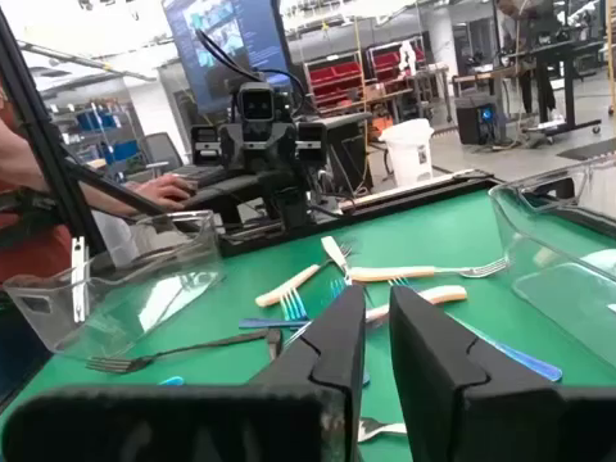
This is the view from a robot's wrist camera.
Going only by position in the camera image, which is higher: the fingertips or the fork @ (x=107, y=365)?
The fingertips
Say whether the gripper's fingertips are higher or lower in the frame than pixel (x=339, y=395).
Higher
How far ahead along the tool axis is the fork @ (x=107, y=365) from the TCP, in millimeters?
277mm
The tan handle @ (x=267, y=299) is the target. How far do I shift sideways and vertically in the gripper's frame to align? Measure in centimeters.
Left: 8.8cm, down: 19.5cm
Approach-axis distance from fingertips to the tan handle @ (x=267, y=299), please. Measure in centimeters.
34.3cm
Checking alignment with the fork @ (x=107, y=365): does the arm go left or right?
Left
